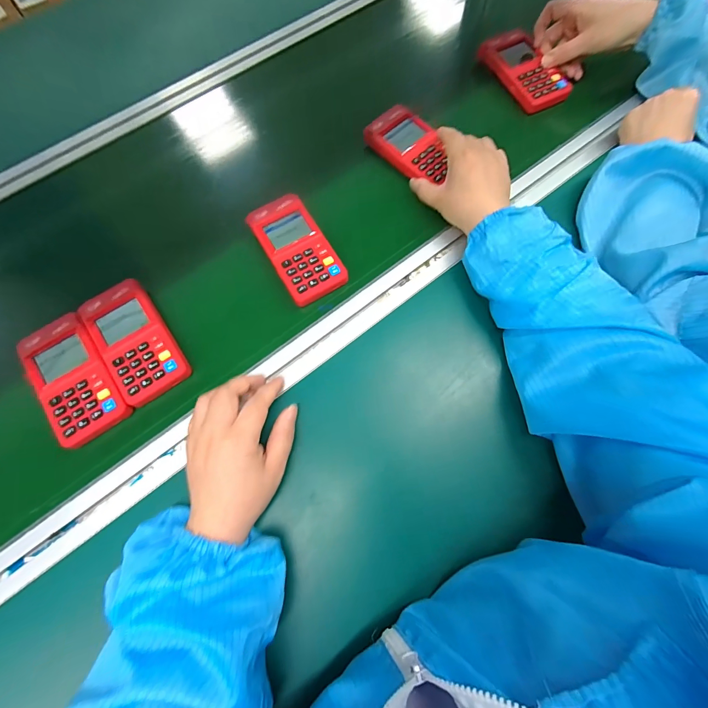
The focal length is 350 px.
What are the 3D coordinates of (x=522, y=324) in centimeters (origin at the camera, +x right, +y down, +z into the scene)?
(16.7, -2.9, 34.2)

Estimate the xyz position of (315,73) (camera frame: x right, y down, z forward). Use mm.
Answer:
(-99, -721, 889)

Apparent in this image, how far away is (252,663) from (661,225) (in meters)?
0.563

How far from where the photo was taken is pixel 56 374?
0.365 meters

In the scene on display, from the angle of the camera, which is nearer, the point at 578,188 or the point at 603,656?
the point at 603,656

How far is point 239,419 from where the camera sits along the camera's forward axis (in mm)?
309

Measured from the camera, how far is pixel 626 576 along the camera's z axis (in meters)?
0.177

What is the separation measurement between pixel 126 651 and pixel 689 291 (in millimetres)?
544

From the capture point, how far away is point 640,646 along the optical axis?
16.4cm

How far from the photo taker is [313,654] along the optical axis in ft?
1.005

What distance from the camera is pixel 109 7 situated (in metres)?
0.624

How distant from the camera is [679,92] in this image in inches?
16.34

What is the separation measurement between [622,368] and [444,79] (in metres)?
0.933

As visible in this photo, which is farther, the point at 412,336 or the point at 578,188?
the point at 578,188

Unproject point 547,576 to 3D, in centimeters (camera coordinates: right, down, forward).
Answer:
(12.1, 13.9, 21.6)

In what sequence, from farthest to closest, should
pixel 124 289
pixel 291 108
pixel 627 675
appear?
pixel 291 108 > pixel 124 289 > pixel 627 675

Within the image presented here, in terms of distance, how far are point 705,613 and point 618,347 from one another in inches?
7.76

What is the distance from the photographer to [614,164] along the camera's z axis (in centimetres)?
39.8

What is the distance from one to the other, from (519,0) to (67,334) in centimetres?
119.6

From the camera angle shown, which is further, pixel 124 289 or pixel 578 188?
pixel 578 188

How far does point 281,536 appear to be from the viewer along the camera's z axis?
33.8 centimetres

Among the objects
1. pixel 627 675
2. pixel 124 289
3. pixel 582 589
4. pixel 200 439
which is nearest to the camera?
pixel 627 675

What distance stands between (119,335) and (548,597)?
44.3 centimetres
